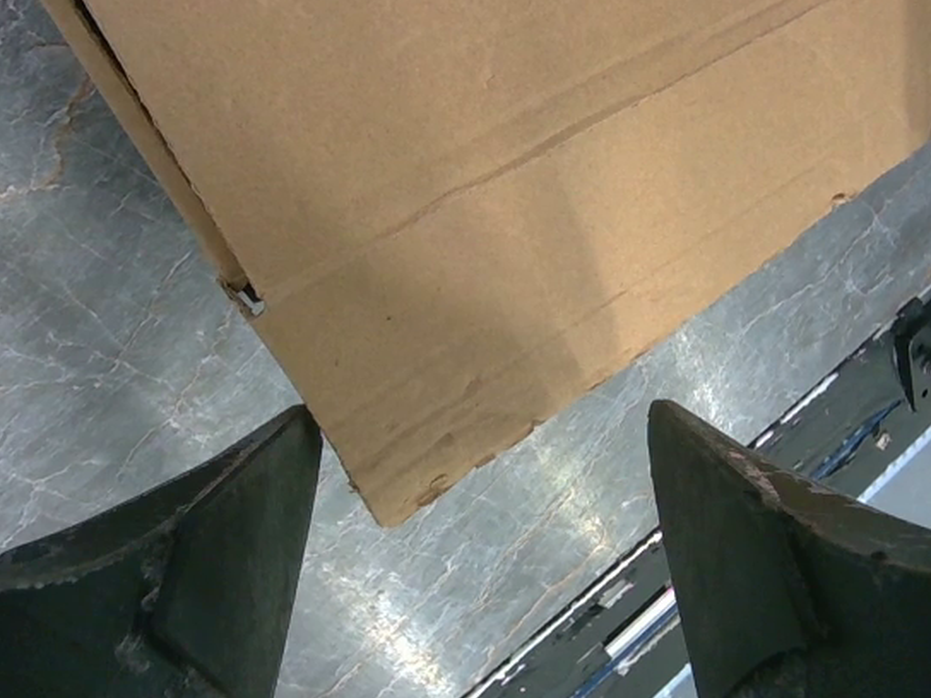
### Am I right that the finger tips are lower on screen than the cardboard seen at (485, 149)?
Yes.

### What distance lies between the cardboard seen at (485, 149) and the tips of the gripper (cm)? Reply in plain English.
Roughly 5.7 cm.

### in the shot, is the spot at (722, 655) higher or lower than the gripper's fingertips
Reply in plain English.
In the shot, the spot at (722, 655) appears lower than the gripper's fingertips.

